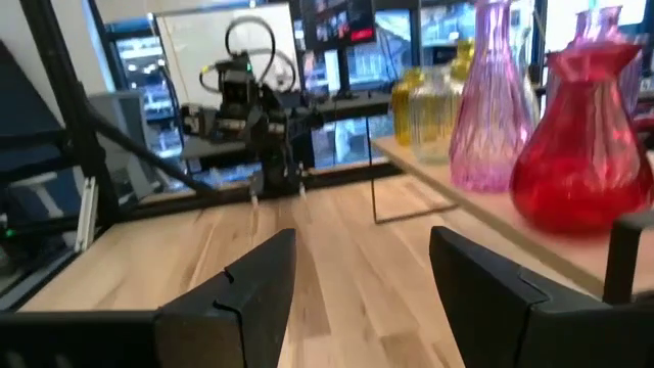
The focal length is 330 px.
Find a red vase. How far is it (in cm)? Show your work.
Pixel: (582, 182)
Opposite edges: (567, 51), (587, 234)
Size in the image = √((587 − 567)² + (234 − 51)²) = 184 px
True size ≈ 10.1 cm
Distance from the camera = focal length × true size ÷ size in the image = 330 × 10.1 ÷ 184 = 18.1 cm
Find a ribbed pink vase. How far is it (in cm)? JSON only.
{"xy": [494, 129], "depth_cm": 25.1}
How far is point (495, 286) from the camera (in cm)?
6.9
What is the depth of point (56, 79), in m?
0.62
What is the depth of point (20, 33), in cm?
243.0
